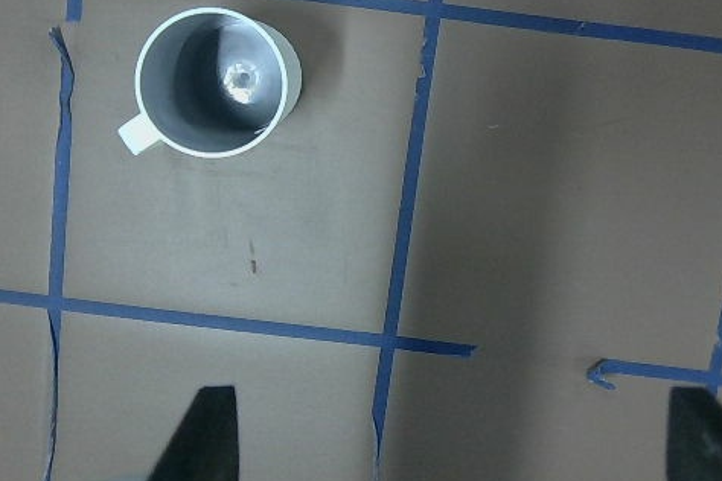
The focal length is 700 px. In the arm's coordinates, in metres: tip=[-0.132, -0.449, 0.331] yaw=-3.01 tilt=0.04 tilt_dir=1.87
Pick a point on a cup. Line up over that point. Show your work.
Cup: at (217, 73)
Spot straight below the gripper: (407, 165)
Error right in the image ≈ -0.131 m
Error up in the image ≈ 0.065 m
Image right, in the arm's axes = (cos(yaw), sin(yaw)) = (cos(-3.01), sin(-3.01)) = (-0.991, -0.131)
Image up, in the arm's axes = (-sin(yaw), cos(yaw)) = (0.131, -0.991)
Move = error right * image right + error up * image up = -0.131 * (-0.991, -0.131) + 0.065 * (0.131, -0.991) = (0.138, -0.047) m
Goal = tip + move = (-0.132, -0.449) + (0.138, -0.047) = (0.006, -0.496) m
Distance to move = sqrt(0.138^2 + (-0.047)^2) = 0.146 m
Lined up before the move (within 0.02 m)? 0.146 >= 0.02, so no
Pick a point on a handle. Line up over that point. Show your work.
Handle: at (136, 134)
Spot straight below the gripper: (407, 165)
Error right in the image ≈ -0.184 m
Error up in the image ≈ 0.024 m
Image right, in the arm's axes = (cos(yaw), sin(yaw)) = (cos(-3.01), sin(-3.01)) = (-0.991, -0.131)
Image up, in the arm's axes = (-sin(yaw), cos(yaw)) = (0.131, -0.991)
Move = error right * image right + error up * image up = -0.184 * (-0.991, -0.131) + 0.024 * (0.131, -0.991) = (0.185, 0.000) m
Goal = tip + move = (-0.132, -0.449) + (0.185, 0.000) = (0.053, -0.449) m
Distance to move = sqrt(0.185^2 + 0.000^2) = 0.185 m
Lined up before the move (within 0.02 m)? 0.185 >= 0.02, so no
